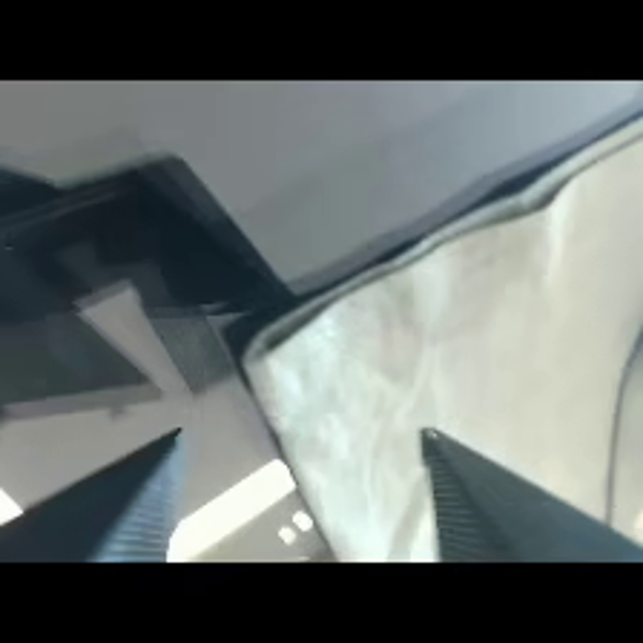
From where the picture was taken, the spot at pixel x=452, y=383 is about 22 centimetres away.
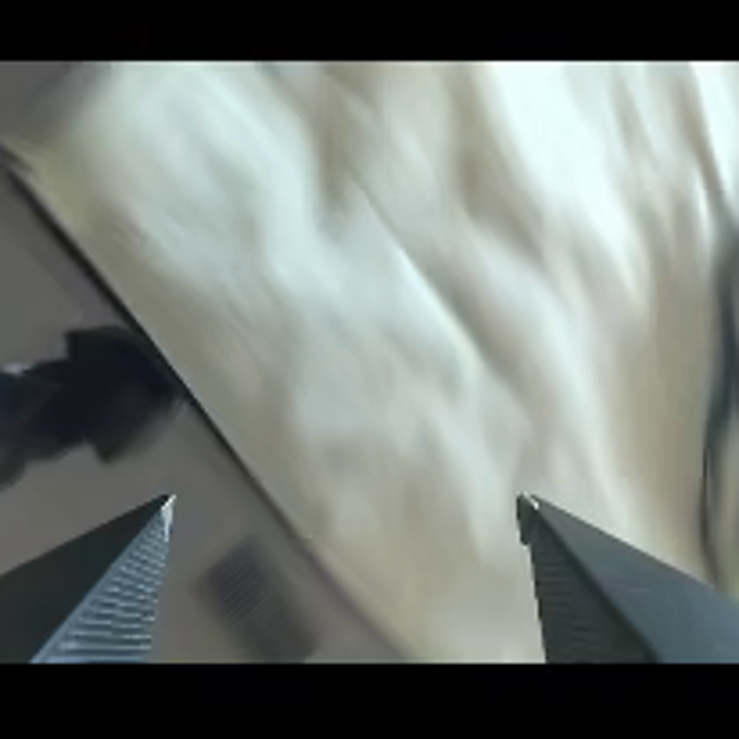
From where the picture was taken, the spot at pixel x=206, y=102 is about 22 centimetres away.
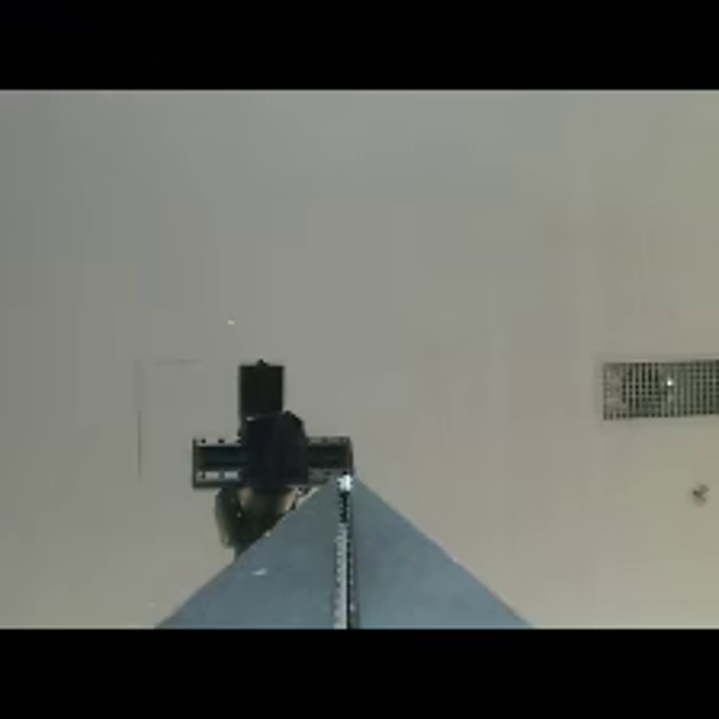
From where the picture was taken, the spot at pixel x=277, y=264 is about 39 centimetres away.
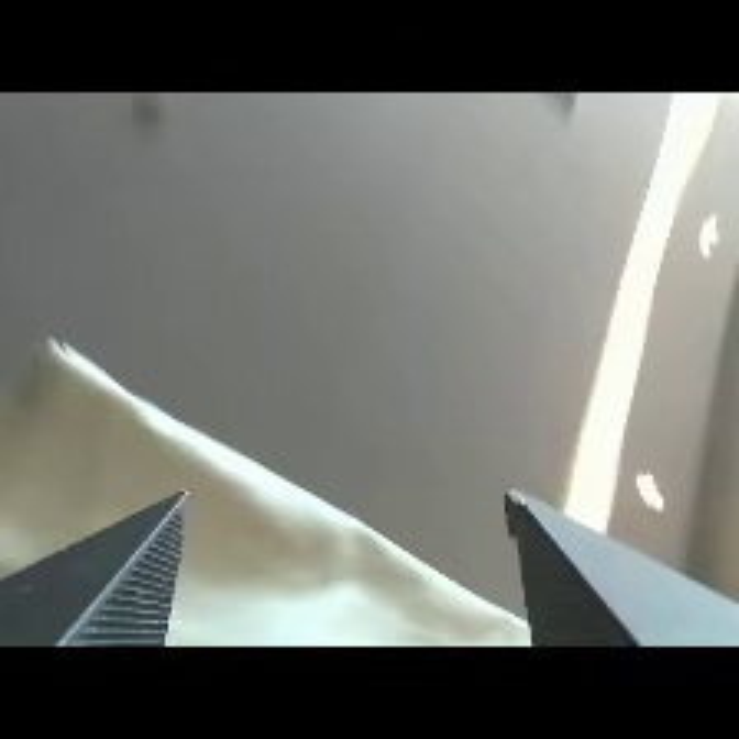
From where the picture was taken, the spot at pixel x=569, y=196 is about 52 centimetres away.
